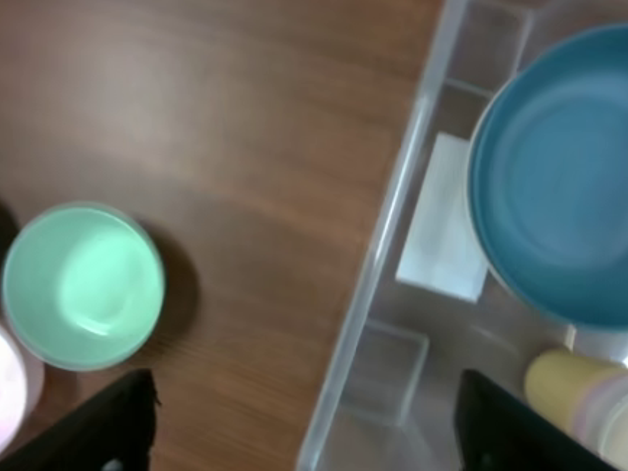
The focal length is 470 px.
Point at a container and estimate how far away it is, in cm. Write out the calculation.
Position in the image: (84, 280)
Edges: (83, 203), (83, 370)
Size in pixels = 370 - 203 = 167 px
Actual size ≈ 12.4 cm
Depth = focal length · actual size / size in pixels = 470 · 12.4 / 167 = 34.9 cm
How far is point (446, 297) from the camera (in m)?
0.39
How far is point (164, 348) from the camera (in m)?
0.39
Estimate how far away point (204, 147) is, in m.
0.39
